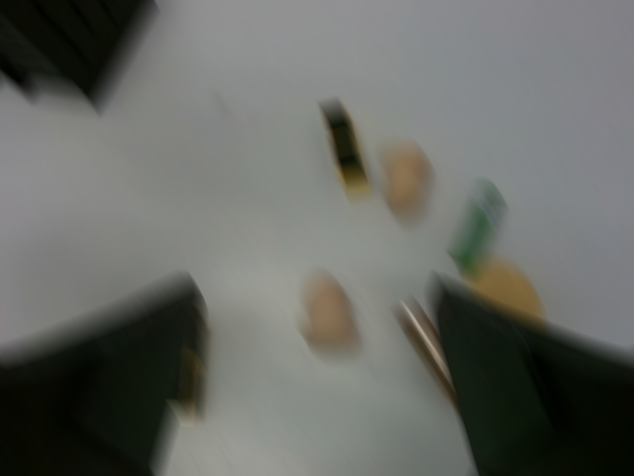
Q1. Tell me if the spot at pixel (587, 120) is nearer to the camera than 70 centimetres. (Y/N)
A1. Y

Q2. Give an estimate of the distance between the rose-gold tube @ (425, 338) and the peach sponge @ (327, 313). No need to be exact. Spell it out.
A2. seven centimetres

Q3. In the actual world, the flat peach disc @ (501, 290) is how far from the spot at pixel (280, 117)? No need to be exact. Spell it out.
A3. twenty-six centimetres

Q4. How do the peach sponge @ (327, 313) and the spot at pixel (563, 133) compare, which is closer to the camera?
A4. the peach sponge @ (327, 313)

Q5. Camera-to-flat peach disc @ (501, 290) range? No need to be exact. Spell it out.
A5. twenty-six centimetres

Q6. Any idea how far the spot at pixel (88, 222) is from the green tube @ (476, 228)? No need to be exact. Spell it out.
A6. thirty-six centimetres

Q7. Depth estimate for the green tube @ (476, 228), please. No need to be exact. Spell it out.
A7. thirty centimetres

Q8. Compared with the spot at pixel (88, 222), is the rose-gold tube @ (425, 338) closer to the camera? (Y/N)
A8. Y

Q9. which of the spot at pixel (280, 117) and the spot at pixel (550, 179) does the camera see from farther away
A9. the spot at pixel (280, 117)

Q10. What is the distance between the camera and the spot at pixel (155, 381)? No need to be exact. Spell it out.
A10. eleven centimetres

